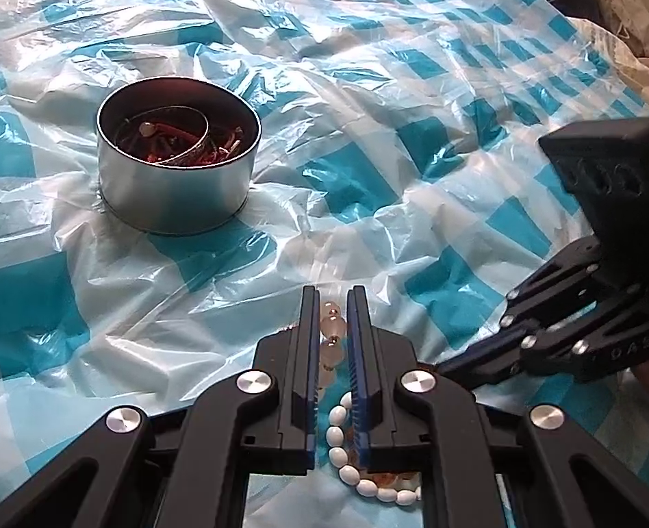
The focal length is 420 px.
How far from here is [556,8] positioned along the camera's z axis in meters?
0.707

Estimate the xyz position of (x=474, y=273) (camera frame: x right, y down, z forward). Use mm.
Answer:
(102, 9, 276)

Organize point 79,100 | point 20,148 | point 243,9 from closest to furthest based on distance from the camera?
point 20,148 < point 79,100 < point 243,9

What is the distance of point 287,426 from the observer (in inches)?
3.08

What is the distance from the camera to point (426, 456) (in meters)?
0.073

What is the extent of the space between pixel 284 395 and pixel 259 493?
0.305 feet

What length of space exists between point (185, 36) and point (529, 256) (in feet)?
1.169

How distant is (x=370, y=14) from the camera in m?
0.504

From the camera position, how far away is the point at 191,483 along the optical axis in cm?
6.0

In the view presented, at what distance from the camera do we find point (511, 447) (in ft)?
0.233

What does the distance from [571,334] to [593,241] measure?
0.096 meters

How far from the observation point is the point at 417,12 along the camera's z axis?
0.588 meters

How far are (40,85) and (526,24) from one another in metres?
0.879

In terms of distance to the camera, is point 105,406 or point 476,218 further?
point 476,218

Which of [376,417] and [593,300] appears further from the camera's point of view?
[593,300]

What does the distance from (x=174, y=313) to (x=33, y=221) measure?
0.282 ft

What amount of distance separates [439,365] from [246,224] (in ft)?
0.441

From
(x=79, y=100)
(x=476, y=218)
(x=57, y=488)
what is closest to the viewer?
(x=57, y=488)

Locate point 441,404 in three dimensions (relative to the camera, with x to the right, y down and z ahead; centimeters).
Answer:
(2.3, 2.8, 7.8)

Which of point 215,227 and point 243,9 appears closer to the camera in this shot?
point 215,227

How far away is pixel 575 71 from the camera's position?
655mm

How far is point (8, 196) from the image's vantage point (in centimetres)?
16.9

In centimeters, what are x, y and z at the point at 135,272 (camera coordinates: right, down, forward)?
(-9.3, 0.7, 19.6)
